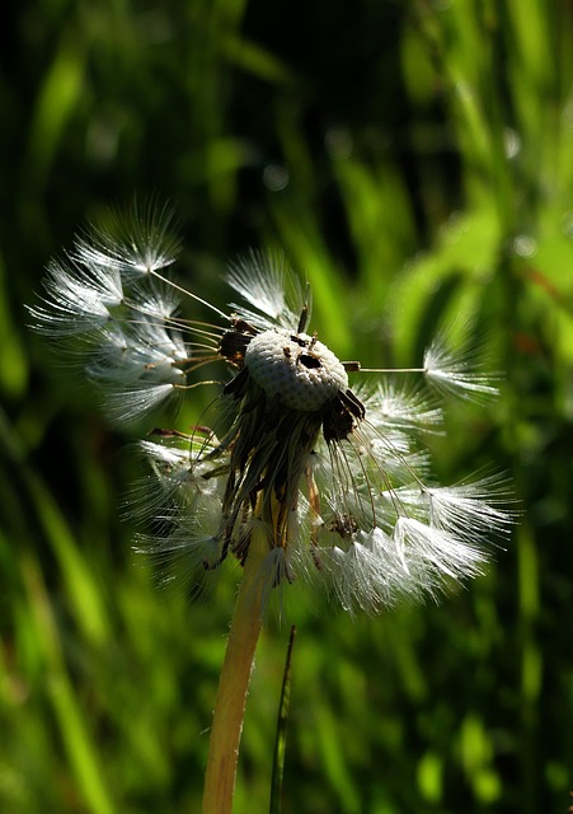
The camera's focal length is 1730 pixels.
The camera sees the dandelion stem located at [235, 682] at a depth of 14.3 centimetres.
